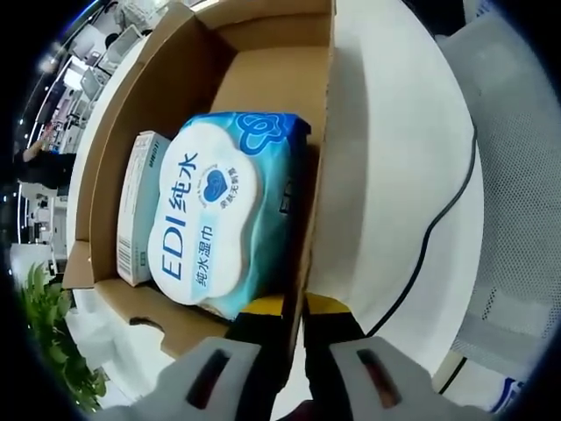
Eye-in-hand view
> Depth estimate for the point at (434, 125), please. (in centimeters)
12.3 centimeters
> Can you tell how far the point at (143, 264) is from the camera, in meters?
0.101 meters
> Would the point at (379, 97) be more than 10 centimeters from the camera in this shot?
Yes
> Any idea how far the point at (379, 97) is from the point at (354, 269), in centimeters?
15.4 centimeters
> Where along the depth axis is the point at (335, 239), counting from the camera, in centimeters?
13.3 centimeters
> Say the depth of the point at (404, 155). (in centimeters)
12.8 centimeters
